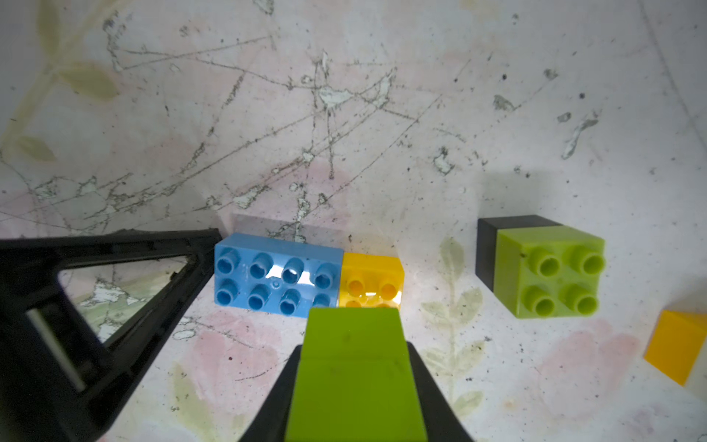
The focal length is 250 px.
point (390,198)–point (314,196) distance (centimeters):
4.1
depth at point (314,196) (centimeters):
13.6
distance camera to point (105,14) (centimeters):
12.0
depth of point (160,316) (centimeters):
10.7
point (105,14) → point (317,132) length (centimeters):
11.5
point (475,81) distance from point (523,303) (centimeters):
9.8
